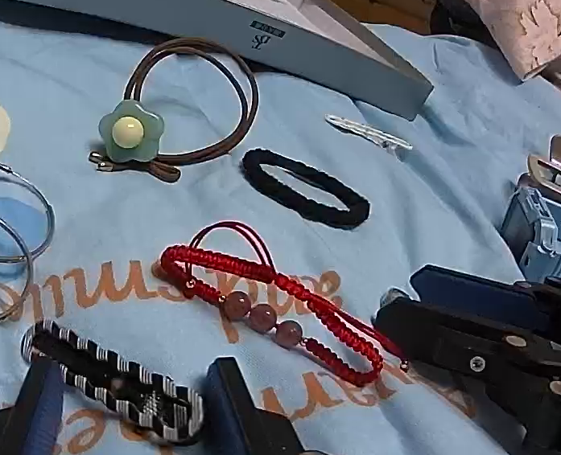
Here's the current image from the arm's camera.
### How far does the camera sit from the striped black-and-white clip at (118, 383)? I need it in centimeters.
approx. 9.8 cm

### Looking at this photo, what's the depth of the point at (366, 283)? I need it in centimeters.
approx. 16.9 cm

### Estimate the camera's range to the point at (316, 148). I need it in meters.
approx. 0.250 m

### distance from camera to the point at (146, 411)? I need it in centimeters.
approx. 9.6 cm

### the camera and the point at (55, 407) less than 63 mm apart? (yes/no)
no

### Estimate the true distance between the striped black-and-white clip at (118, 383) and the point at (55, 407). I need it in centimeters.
approx. 1.5 cm

